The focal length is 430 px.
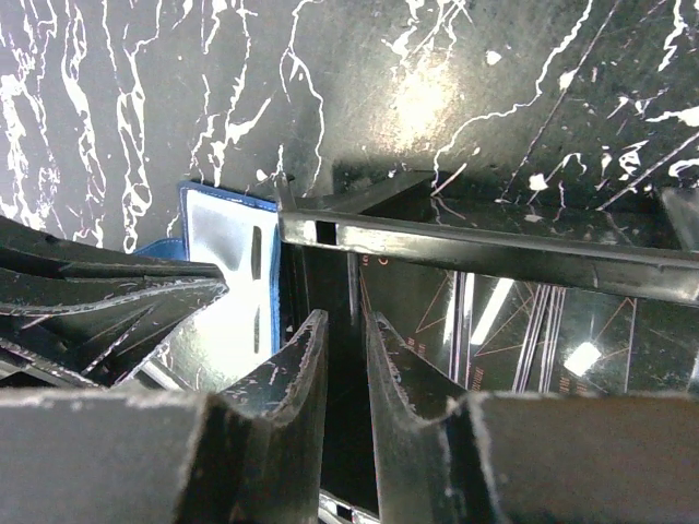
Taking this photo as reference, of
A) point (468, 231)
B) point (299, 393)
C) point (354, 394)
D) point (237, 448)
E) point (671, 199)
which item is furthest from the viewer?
point (354, 394)

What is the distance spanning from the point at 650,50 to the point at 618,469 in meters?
0.151

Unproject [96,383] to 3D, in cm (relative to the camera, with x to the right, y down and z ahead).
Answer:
(-12.6, 5.7, 20.7)

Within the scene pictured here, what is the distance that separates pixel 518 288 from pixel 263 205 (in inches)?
5.35

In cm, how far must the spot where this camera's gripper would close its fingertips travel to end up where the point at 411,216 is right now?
4.5

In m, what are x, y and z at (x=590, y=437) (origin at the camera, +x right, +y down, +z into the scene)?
(0.018, 0.013, 0.032)

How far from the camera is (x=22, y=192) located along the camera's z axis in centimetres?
36.0

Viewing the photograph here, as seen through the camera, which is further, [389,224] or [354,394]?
[354,394]

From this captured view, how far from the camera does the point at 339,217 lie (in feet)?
0.386

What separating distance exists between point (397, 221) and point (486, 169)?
75mm

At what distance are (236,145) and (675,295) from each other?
20.4 centimetres

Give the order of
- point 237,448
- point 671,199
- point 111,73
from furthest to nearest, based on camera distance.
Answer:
point 111,73
point 671,199
point 237,448

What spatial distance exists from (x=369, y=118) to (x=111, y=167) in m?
0.199

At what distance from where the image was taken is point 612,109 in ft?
0.468

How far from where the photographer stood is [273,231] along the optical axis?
8.94 inches

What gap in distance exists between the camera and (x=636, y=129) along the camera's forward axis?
5.56 inches

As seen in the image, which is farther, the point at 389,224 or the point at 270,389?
the point at 389,224

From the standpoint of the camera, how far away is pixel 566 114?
15.0 cm

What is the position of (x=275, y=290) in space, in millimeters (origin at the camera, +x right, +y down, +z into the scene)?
(-44, 14, 241)

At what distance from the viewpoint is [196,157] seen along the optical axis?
9.67 inches

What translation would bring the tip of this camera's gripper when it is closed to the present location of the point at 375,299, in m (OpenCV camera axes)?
(0.012, -0.003, 0.067)

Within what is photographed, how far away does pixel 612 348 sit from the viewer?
0.495 feet

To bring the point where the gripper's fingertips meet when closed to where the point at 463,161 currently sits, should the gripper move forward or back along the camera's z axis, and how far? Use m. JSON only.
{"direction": "forward", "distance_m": 0.023}

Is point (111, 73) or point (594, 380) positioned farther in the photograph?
point (111, 73)

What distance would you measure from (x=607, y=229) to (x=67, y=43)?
319 millimetres

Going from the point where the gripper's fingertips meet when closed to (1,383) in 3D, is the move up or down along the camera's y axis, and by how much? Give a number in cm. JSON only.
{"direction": "down", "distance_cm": 2.9}

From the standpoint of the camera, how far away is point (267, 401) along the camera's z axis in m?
0.074
